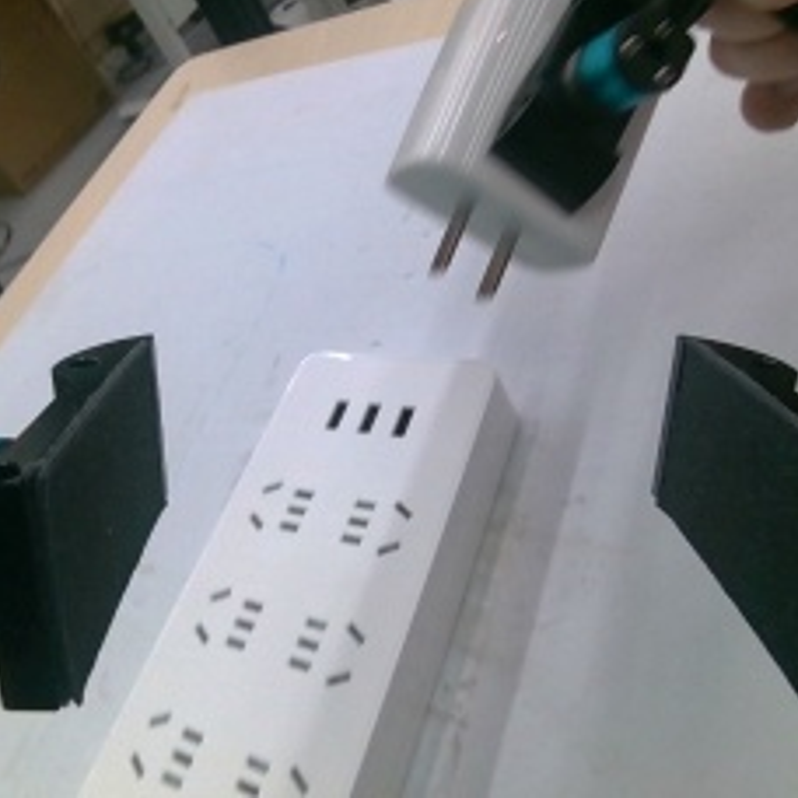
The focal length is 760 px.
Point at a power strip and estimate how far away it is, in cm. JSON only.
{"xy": [278, 701], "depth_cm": 21.9}
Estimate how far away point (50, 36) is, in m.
3.137
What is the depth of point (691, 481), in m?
0.105
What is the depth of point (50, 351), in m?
0.461
